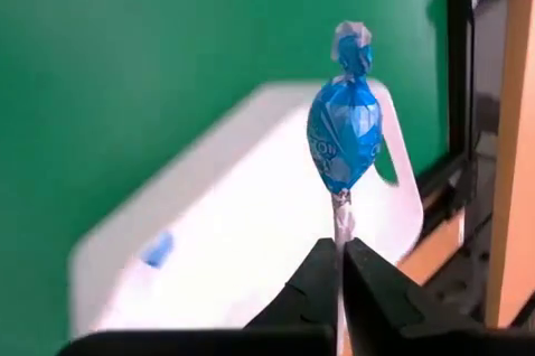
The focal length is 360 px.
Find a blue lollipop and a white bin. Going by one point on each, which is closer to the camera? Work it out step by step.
Blue lollipop: at (344, 132), depth ≈ 8.6 cm
White bin: at (235, 242), depth ≈ 26.1 cm
Comparison: 8.6 < 26.1
Closer to the camera: blue lollipop
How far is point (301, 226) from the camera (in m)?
0.297
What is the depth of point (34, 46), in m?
0.157
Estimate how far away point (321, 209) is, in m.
0.305
